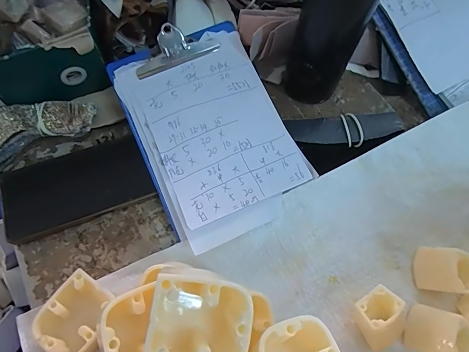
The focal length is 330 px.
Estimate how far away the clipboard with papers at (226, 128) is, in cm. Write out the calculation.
Endpoints: (166, 33), (271, 221)
Real span: about 22.0 cm
Apparent span = sqrt((271 - 166)^2 + (221 - 33)^2) = 215 px
Distance = focal length * real span / apparent span = 330 * 22.0 / 215 = 33.8 cm
